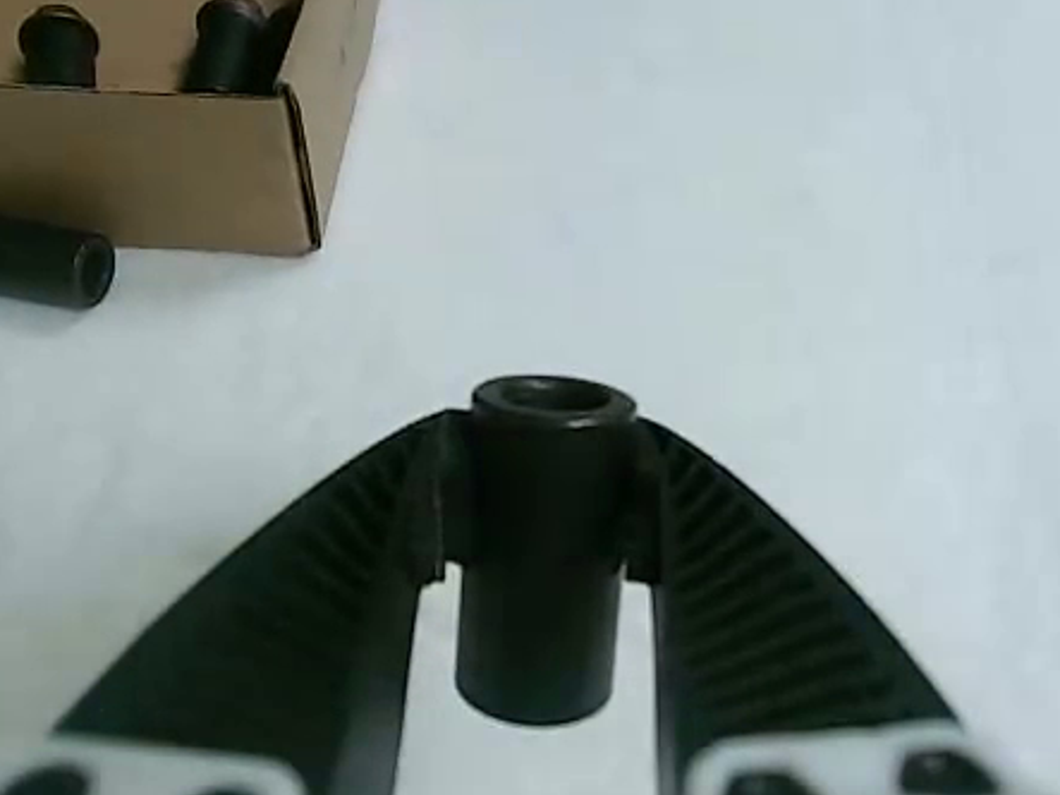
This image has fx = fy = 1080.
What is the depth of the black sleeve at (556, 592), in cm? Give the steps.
Physical size ≈ 4.1 cm
Opposite edges: (556, 377), (556, 724)
Size in pixels = 724 - 377 = 347 px
Depth = focal length · physical size / size in pixels = 1080 · 4.1 / 347 = 12.8 cm
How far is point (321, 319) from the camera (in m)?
0.261
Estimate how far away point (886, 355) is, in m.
0.264
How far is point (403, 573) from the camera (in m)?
0.104
